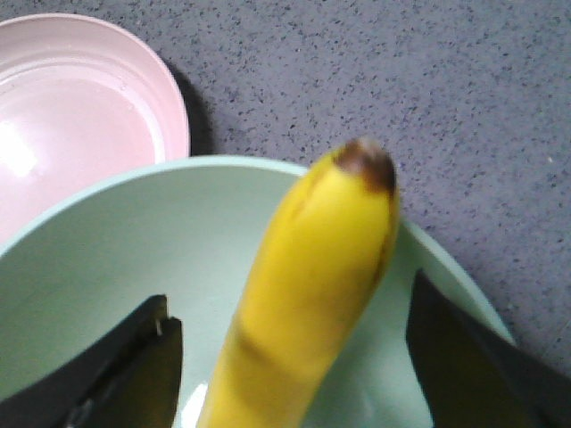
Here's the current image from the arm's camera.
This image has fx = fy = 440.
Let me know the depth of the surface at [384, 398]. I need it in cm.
Estimated at 19.0cm.
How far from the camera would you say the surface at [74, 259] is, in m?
The camera is 0.169m from the surface at [74, 259].
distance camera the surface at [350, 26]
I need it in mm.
It's about 274mm away.
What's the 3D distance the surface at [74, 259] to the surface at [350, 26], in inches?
Around 8.2in.
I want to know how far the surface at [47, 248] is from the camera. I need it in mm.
I'd estimate 159mm.
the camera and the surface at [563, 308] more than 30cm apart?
no
